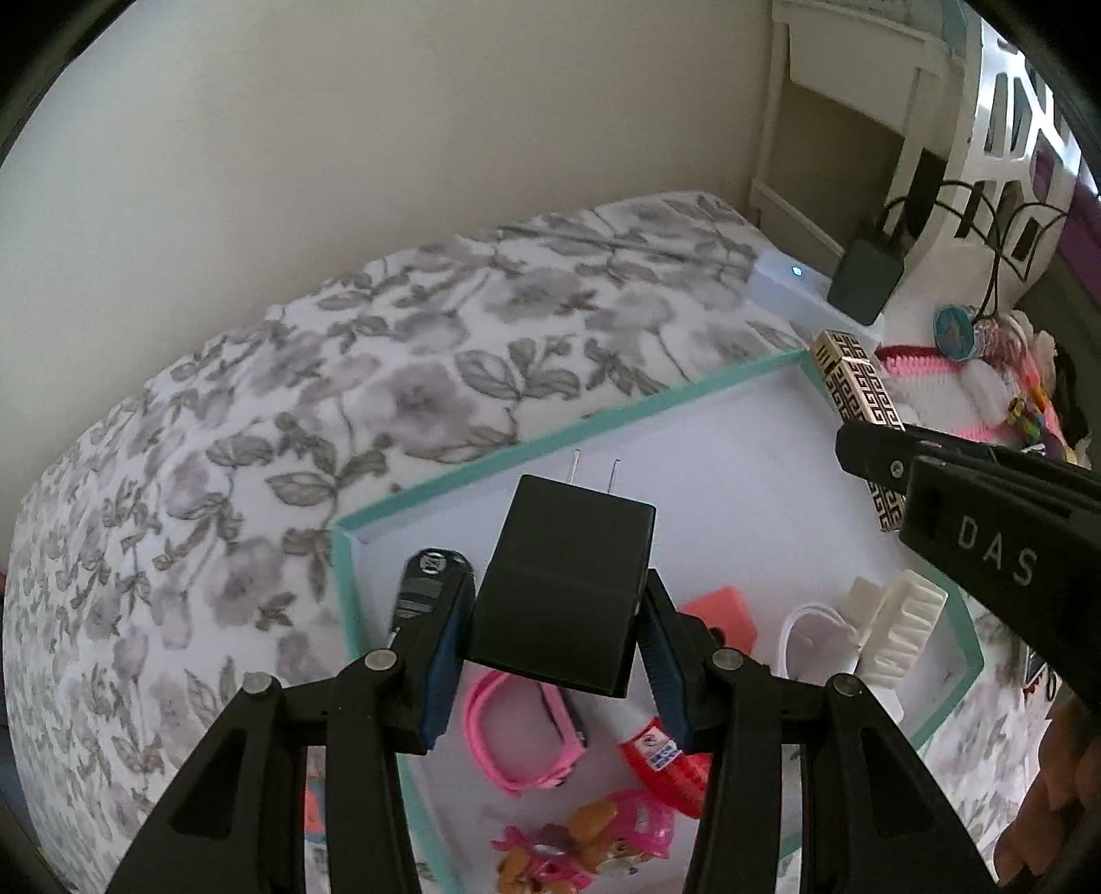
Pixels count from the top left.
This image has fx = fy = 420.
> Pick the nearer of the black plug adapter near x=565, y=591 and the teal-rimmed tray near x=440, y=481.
black plug adapter
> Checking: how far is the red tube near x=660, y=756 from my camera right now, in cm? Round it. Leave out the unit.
14
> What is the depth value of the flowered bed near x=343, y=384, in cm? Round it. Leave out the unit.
27
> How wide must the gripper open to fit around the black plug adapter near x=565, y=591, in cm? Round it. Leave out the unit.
4
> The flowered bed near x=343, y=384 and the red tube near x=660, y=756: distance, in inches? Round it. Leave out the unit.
12
